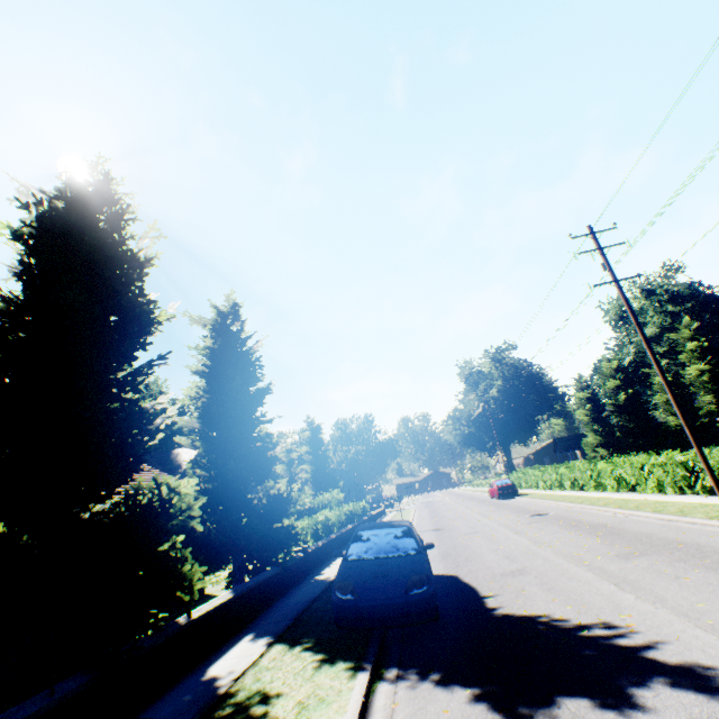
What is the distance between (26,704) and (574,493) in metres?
27.9

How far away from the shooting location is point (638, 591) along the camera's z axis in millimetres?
6289

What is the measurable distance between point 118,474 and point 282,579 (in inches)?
256

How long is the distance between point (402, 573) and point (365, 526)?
2.29 metres

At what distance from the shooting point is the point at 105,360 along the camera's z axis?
6656mm

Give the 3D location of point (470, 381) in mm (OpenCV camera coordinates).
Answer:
(20296, 4018, 65938)

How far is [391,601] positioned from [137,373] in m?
6.42

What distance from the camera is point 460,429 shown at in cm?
6700

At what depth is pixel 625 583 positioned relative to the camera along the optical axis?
22.2 feet

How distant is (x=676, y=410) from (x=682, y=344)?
4451 centimetres

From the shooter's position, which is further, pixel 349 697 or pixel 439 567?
pixel 439 567

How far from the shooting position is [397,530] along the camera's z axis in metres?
8.26

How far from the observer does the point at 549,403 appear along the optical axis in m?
68.4

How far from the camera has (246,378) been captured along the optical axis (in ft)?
45.0

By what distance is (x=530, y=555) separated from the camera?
1016 centimetres

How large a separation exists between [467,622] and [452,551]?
713cm

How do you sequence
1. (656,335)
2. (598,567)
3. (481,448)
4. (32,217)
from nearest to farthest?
(32,217)
(598,567)
(656,335)
(481,448)

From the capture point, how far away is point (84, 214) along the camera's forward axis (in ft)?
26.3

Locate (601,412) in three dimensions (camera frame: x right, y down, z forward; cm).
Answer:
(2990, 659, 4441)

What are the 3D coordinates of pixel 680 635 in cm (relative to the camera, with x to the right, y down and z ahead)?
(414, 356, 464)

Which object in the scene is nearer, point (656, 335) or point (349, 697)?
point (349, 697)

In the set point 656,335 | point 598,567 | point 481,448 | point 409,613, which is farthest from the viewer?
point 481,448

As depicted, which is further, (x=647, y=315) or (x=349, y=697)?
(x=647, y=315)
